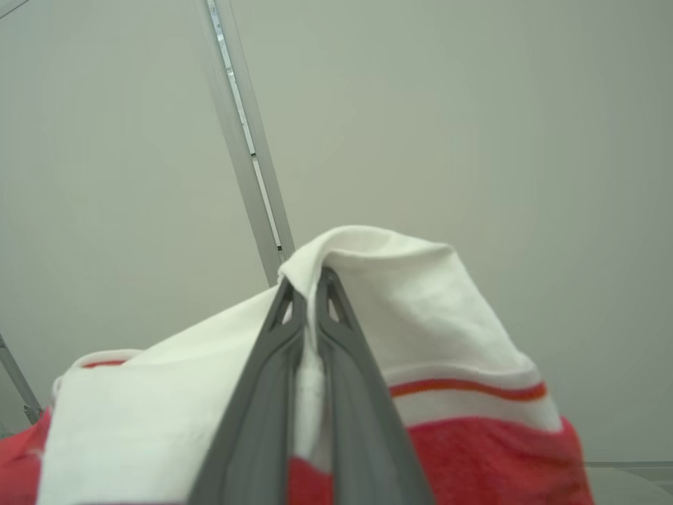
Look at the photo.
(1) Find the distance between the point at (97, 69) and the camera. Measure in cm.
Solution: 55 cm.
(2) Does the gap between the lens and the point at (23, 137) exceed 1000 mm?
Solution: No.
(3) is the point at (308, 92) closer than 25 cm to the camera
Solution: No.
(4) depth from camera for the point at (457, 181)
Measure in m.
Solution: 0.53 m.
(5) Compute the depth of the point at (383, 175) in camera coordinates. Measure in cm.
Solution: 55 cm.
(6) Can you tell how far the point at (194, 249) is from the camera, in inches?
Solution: 25 in.
